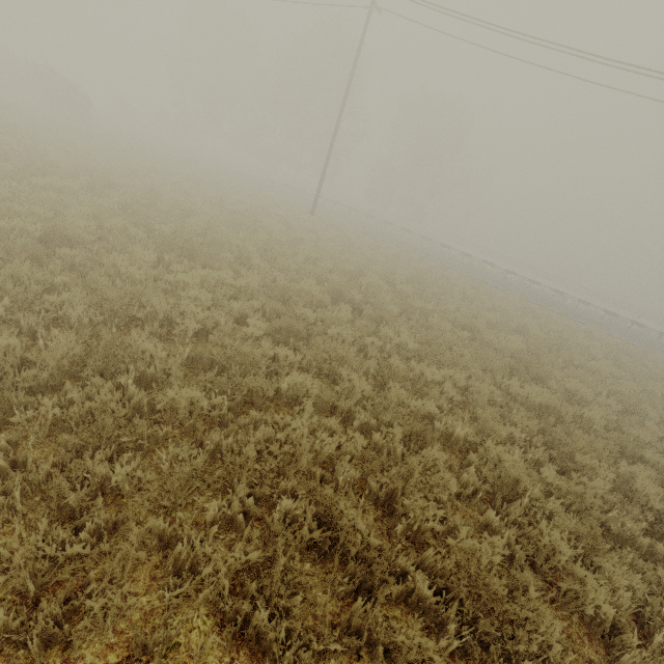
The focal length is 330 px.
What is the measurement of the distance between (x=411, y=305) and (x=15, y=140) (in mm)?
15625

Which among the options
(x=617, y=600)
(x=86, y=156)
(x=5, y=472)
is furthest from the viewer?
(x=86, y=156)

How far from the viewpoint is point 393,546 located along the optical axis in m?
3.47

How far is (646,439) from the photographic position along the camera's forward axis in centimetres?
747

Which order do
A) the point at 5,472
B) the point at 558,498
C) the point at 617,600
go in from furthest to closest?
the point at 558,498, the point at 617,600, the point at 5,472

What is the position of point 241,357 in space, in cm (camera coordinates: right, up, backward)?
(-134, -38, -491)

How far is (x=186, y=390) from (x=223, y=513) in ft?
4.46

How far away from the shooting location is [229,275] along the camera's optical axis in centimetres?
836

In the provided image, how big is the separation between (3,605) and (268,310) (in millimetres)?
5497

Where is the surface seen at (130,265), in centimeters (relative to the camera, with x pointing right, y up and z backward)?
(-420, 139, -691)

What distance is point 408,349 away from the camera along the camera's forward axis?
25.4 ft

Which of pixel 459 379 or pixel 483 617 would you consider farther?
pixel 459 379

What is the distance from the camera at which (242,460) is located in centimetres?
345

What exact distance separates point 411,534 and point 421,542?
145 mm

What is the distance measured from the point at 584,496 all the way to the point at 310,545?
4.18m

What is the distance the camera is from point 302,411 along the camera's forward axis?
5.19 m

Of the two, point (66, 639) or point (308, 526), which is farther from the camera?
point (308, 526)

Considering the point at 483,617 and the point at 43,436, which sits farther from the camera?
the point at 43,436

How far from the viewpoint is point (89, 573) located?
2.47 m

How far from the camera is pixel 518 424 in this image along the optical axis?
5.93 meters

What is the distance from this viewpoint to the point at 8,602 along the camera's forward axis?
2344mm
